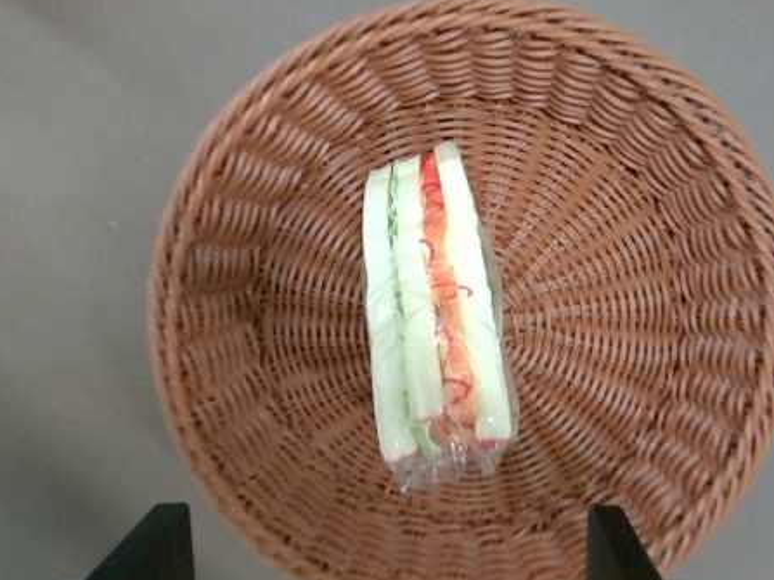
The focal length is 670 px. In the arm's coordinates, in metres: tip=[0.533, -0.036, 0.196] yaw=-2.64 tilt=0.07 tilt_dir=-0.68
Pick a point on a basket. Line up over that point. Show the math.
Basket: at (646, 222)
Going straight down, the gripper lands at: (415, 423)
Offset right in the image ≈ 0.109 m
Offset up in the image ≈ 0.072 m
Image right, in the arm's axes = (cos(yaw), sin(yaw)) = (cos(-2.64), sin(-2.64)) = (-0.877, -0.481)
Image up, in the arm's axes = (-sin(yaw), cos(yaw)) = (0.481, -0.877)
Move = offset right × image right + offset up × image up = 0.109 × (-0.877, -0.481) + 0.072 × (0.481, -0.877) = (-0.061, -0.116) m
New position = tip + move = (0.533, -0.036) + (-0.061, -0.116) = (0.472, -0.152) m
Distance to move = √((-0.061)² + (-0.116)²) = 0.131 m
Lined up already (within 0.02 m)? 0.131 ≥ 0.02, so no
